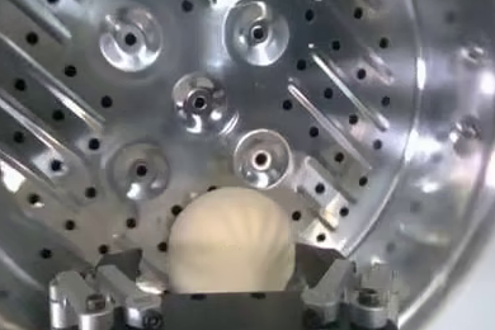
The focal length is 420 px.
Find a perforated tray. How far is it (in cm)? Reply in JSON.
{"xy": [56, 90], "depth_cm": 22.3}
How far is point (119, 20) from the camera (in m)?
0.22
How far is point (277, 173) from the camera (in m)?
0.25
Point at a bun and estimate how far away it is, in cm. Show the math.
Location: (231, 243)
Opposite edges: (169, 239), (295, 239)
Apparent size = 295 - 169 = 126 px
Real size ≈ 7.3 cm
Distance from the camera = focal length * real size / apparent size = 420 * 7.3 / 126 = 24.3 cm
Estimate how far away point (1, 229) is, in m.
0.23
